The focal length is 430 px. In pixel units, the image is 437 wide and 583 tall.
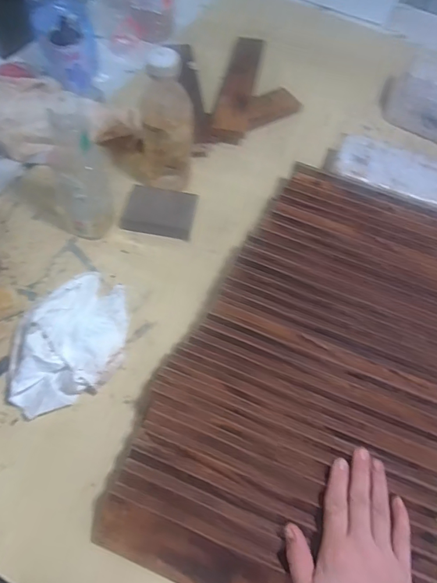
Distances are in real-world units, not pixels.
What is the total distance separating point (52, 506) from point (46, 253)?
32.2 centimetres

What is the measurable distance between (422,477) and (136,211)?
0.494 metres

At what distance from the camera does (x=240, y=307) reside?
51.6cm

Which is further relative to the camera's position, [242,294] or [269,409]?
[242,294]

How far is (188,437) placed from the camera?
0.439m

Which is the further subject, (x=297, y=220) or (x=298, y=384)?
(x=297, y=220)

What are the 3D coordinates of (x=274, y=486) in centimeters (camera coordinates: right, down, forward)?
(5.6, 19.3, 42.6)

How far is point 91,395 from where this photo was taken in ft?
1.637

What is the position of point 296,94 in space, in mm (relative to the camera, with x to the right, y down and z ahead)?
(152, -385, 832)

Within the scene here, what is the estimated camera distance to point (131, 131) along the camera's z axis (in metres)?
0.672

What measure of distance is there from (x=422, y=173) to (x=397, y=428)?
0.410 m

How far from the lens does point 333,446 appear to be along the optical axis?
1.448 ft

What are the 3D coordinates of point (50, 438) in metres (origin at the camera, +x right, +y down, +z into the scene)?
(-0.187, 0.164, 0.475)

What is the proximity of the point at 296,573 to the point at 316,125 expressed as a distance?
2.306 ft

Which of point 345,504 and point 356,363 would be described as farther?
point 356,363

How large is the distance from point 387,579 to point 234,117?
673 millimetres

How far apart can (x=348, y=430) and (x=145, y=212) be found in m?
0.407

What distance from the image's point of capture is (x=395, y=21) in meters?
1.067

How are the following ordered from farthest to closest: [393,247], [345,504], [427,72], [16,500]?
[427,72]
[393,247]
[16,500]
[345,504]

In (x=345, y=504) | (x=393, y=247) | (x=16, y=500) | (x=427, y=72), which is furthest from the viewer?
(x=427, y=72)

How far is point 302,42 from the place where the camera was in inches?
37.07

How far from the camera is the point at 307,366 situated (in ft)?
1.599

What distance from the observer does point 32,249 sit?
59.9 centimetres
